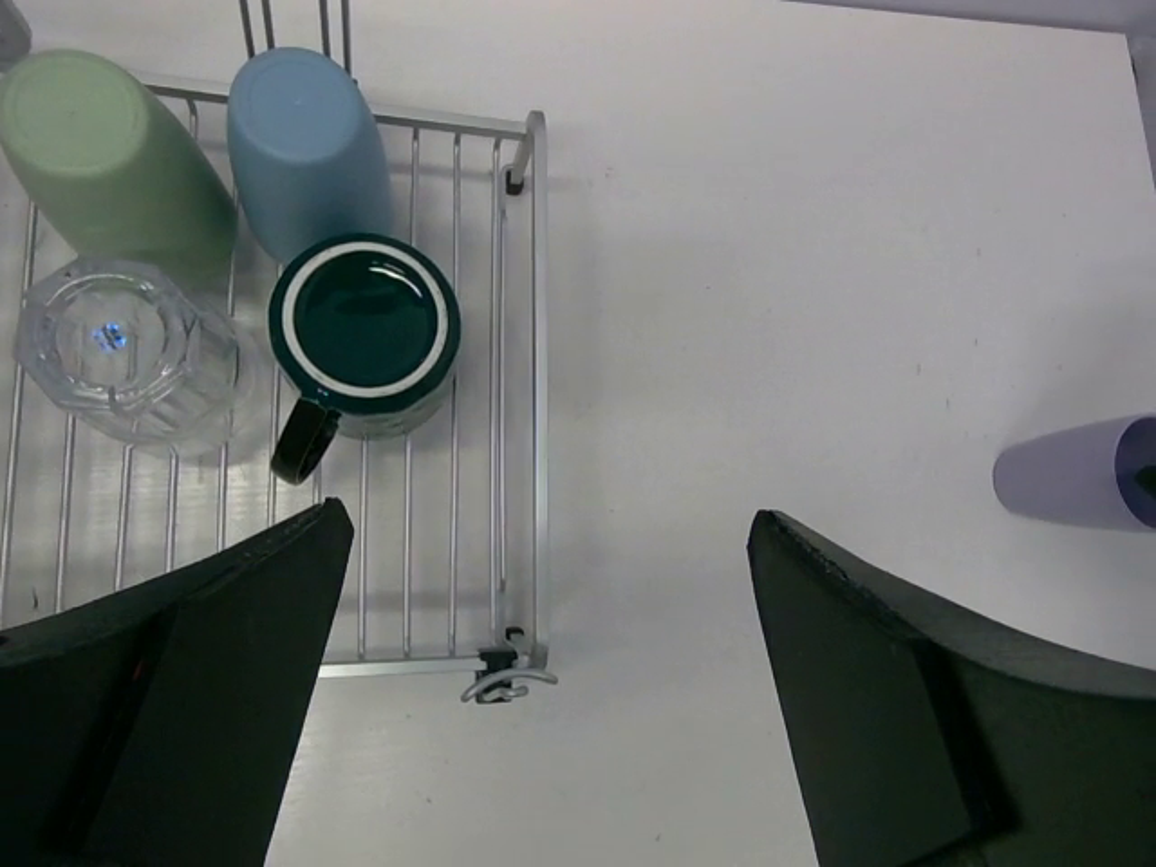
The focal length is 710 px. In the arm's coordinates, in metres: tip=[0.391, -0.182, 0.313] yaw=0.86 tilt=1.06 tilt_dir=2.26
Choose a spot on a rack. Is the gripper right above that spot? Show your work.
Rack: at (447, 577)
Going straight down, the gripper lands at: (426, 539)
Gap right in the picture: about 0.013 m
Gap up in the picture: about -0.023 m
Picture right, in the arm's axes = (cos(yaw), sin(yaw)) = (cos(0.86), sin(0.86)) = (0.652, 0.758)
Picture up, in the arm's axes = (-sin(yaw), cos(yaw)) = (-0.758, 0.652)
Move = gap right * picture right + gap up * picture up = 0.013 * (0.652, 0.758) + (-0.023) * (-0.758, 0.652) = (0.026, -0.005) m
New position = tip + move = (0.391, -0.182) + (0.026, -0.005) = (0.417, -0.187) m
Distance to move = sqrt(0.026^2 + (-0.005)^2) = 0.026 m
Lined up (within 0.02 m)? 0.026 >= 0.02, so no
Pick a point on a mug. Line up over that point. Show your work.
Mug: at (363, 311)
Going straight down, the gripper lands at: (426, 539)
Gap right in the picture: about -0.043 m
Gap up in the picture: about 0.095 m
Picture right, in the arm's axes = (cos(yaw), sin(yaw)) = (cos(0.86), sin(0.86)) = (0.652, 0.758)
Picture up, in the arm's axes = (-sin(yaw), cos(yaw)) = (-0.758, 0.652)
Move = gap right * picture right + gap up * picture up = -0.043 * (0.652, 0.758) + 0.095 * (-0.758, 0.652) = (-0.100, 0.029) m
New position = tip + move = (0.391, -0.182) + (-0.100, 0.029) = (0.291, -0.153) m
Distance to move = sqrt((-0.100)^2 + 0.029^2) = 0.104 m
Already lined up (within 0.02 m)? 0.104 >= 0.02, so no
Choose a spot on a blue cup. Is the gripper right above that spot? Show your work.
Blue cup: at (311, 172)
Going straight down, the gripper lands at: (426, 539)
Gap right in the picture: about -0.066 m
Gap up in the picture: about 0.147 m
Picture right, in the arm's axes = (cos(yaw), sin(yaw)) = (cos(0.86), sin(0.86)) = (0.652, 0.758)
Picture up, in the arm's axes = (-sin(yaw), cos(yaw)) = (-0.758, 0.652)
Move = gap right * picture right + gap up * picture up = -0.066 * (0.652, 0.758) + 0.147 * (-0.758, 0.652) = (-0.154, 0.046) m
New position = tip + move = (0.391, -0.182) + (-0.154, 0.046) = (0.237, -0.136) m
Distance to move = sqrt((-0.154)^2 + 0.046^2) = 0.161 m
Lined up (within 0.02 m)? 0.161 >= 0.02, so no
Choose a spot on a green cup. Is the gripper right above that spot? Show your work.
Green cup: at (118, 176)
Going straight down, the gripper lands at: (426, 539)
Gap right in the picture: about -0.137 m
Gap up in the picture: about 0.136 m
Picture right, in the arm's axes = (cos(yaw), sin(yaw)) = (cos(0.86), sin(0.86)) = (0.652, 0.758)
Picture up, in the arm's axes = (-sin(yaw), cos(yaw)) = (-0.758, 0.652)
Move = gap right * picture right + gap up * picture up = -0.137 * (0.652, 0.758) + 0.136 * (-0.758, 0.652) = (-0.192, -0.015) m
New position = tip + move = (0.391, -0.182) + (-0.192, -0.015) = (0.199, -0.197) m
Distance to move = sqrt((-0.192)^2 + (-0.015)^2) = 0.193 m
Lined up (within 0.02 m)? 0.193 >= 0.02, so no
